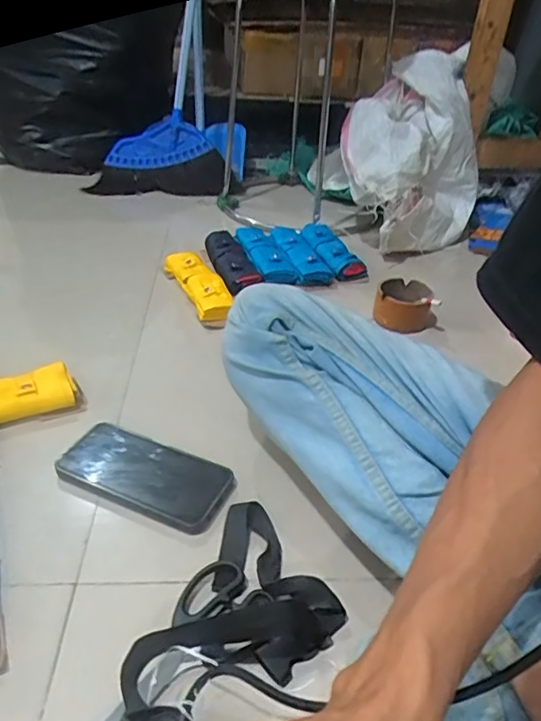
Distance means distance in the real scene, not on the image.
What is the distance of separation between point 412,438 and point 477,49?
1.074 m

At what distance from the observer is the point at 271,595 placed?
0.432m

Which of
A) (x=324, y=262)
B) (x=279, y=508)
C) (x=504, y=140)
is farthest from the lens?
(x=504, y=140)

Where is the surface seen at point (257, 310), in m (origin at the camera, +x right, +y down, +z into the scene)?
(-0.012, -0.047, 0.518)

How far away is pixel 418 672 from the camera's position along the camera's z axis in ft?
0.796

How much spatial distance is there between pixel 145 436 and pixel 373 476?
0.264 m

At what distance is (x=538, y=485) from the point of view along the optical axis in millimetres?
297

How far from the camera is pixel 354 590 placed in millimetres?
459

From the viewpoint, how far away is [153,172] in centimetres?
128.4

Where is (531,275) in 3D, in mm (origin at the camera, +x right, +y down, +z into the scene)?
(168, -55, 352)

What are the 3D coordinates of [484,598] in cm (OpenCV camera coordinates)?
(10.6, 11.7, 26.9)

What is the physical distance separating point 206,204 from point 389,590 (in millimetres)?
979

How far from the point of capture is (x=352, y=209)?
124.8cm

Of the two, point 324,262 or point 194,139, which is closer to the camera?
point 324,262

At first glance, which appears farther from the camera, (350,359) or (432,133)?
(432,133)

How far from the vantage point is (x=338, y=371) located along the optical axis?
478 mm

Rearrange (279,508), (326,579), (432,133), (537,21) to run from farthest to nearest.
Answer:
1. (537,21)
2. (432,133)
3. (279,508)
4. (326,579)

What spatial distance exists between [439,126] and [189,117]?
677 millimetres

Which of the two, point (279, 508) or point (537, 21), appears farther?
point (537, 21)

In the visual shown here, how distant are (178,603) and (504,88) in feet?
4.534

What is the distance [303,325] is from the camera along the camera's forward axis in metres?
0.506

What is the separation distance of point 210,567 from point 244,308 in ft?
0.788

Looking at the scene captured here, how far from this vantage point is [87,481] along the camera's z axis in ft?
1.729
